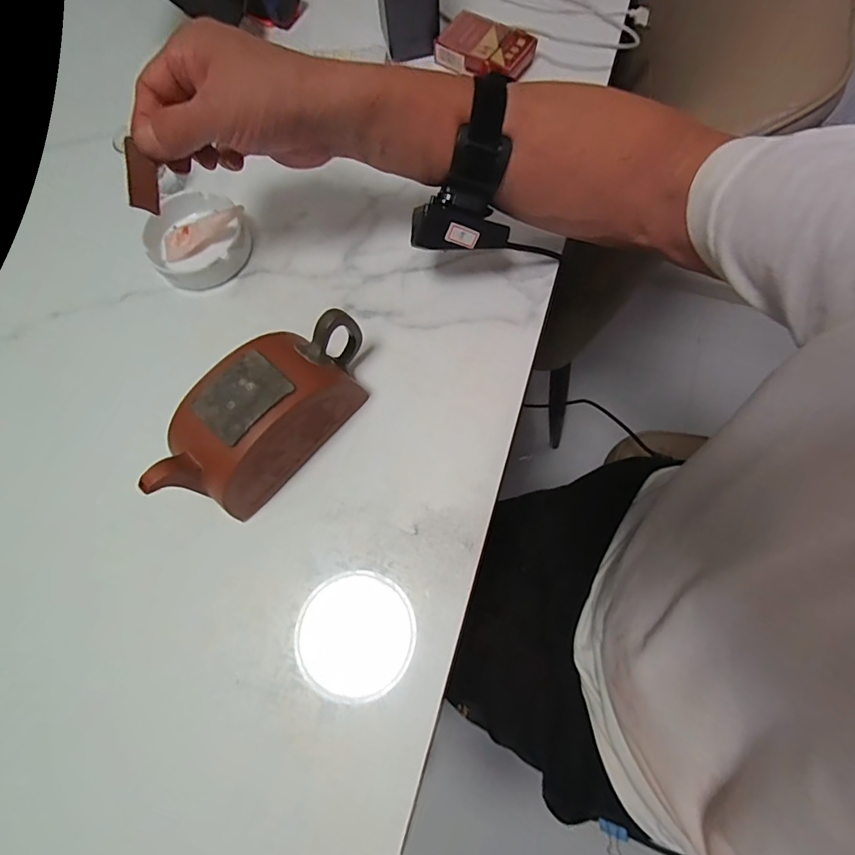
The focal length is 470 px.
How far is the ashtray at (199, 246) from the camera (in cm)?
41.8
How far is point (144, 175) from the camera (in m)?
0.302
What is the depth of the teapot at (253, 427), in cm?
33.3
